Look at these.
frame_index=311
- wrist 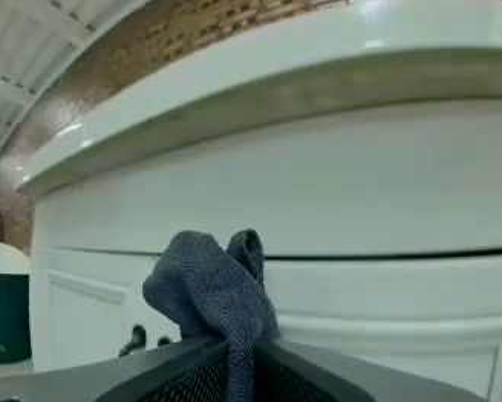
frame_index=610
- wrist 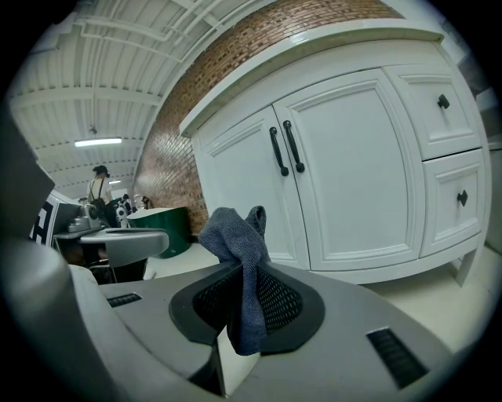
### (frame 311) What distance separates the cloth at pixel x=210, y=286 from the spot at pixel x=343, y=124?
14.0 cm.

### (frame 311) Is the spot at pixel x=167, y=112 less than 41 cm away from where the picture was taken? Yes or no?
Yes.

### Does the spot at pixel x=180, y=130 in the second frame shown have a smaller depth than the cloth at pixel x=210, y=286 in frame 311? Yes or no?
No.

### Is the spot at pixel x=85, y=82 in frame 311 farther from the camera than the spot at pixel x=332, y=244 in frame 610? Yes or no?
Yes.

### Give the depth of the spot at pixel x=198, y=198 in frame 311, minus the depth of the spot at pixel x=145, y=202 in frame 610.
-252.3 cm.

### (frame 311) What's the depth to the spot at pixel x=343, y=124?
15.8 cm.

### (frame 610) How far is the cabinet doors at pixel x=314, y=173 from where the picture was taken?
25.6 cm.

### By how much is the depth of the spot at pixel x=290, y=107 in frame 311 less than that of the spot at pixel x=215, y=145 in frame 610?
24.4 cm.

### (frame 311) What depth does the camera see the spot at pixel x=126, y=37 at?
149.1 cm.

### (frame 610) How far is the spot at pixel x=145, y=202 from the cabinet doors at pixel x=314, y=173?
397.3 cm.

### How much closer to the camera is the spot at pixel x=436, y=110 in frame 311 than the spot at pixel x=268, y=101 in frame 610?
14.0 cm.

